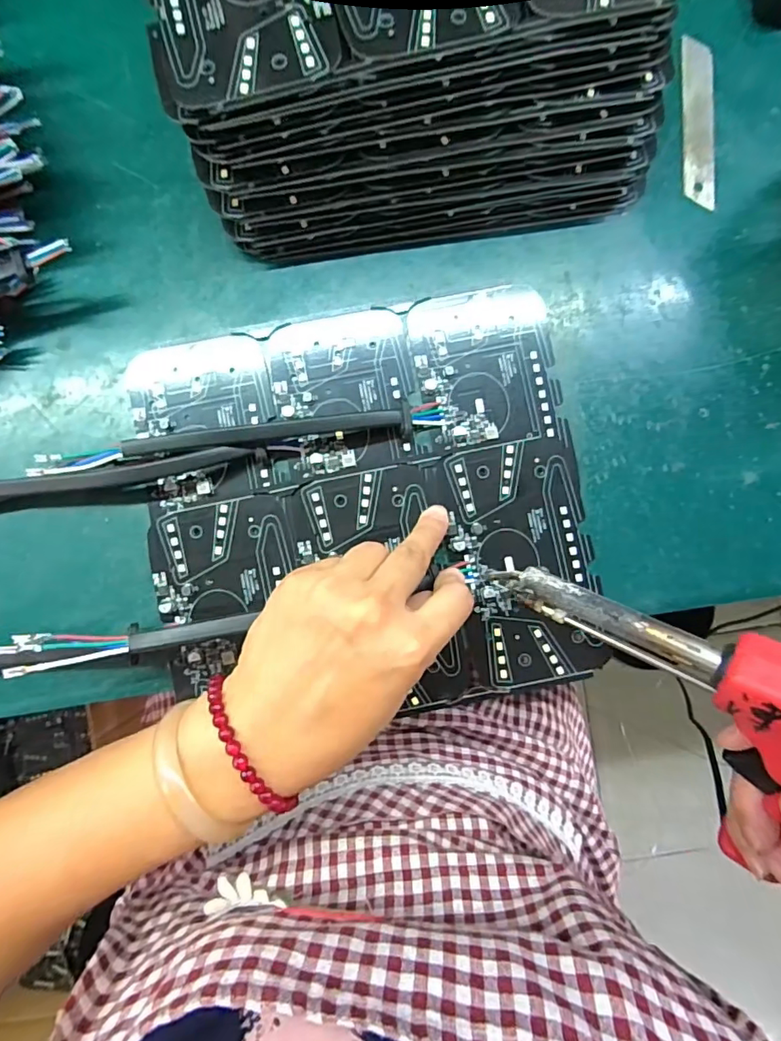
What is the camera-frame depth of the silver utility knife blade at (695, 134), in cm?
29.4
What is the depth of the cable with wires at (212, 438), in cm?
27.8
